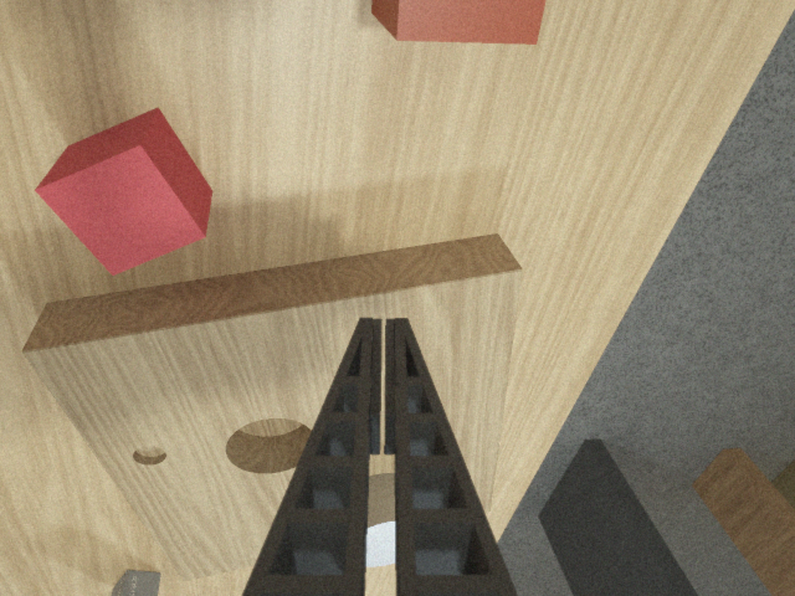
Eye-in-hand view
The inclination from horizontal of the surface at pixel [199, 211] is 90°.
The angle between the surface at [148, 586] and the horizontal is 90°.
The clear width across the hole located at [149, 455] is 1.3 cm.
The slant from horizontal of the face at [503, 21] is 0°.
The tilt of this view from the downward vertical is 40°.
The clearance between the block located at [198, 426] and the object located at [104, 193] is 2.7 cm.
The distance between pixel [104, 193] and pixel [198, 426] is 10.6 cm.
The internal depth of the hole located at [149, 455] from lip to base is 0.4 cm.
